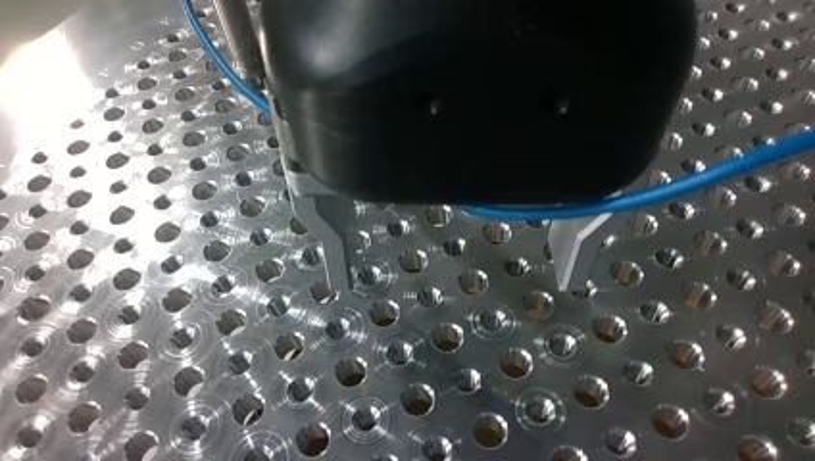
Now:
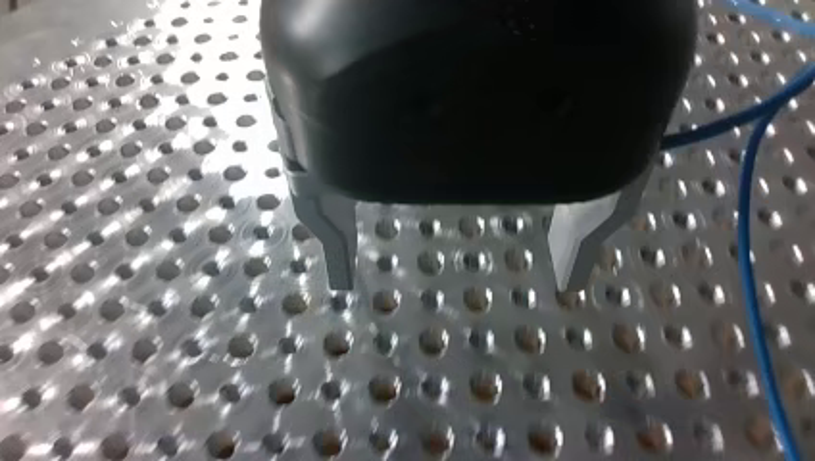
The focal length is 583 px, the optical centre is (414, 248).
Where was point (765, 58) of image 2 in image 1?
[721, 59]
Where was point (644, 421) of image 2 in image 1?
out of view
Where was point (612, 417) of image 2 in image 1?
out of view
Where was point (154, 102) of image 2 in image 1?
[41, 305]
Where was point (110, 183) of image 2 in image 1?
[20, 448]
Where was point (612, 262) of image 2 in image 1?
[691, 358]
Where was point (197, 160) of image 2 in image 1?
[129, 375]
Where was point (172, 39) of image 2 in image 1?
[35, 208]
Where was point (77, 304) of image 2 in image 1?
out of view
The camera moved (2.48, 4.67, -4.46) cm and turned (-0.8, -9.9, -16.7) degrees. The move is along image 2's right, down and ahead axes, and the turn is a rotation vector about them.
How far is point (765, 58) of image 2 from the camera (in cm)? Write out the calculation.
Match in image 1: (721, 59)
Lens distortion: small
Without the rotation = (721, 59) rotated by (0.8, 9.9, 16.7) degrees = (915, 150)
Parallax in x = 915 − 765 = 150 px
Pixels from centre = 915 − 414 = 501 px
Depth = (focal length × move right − pixels from centre × move ahead) / parallax = (583 × 2.48 − 501 × (-4.46)) / 150 = (1445.84 − (-2234.46)) / 150 = 3680.3 / 150 = 24.5 cm
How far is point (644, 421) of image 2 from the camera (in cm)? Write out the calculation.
Match in image 1: out of view, so can't triangulate
Depth by eye ≈ 15.6 cm
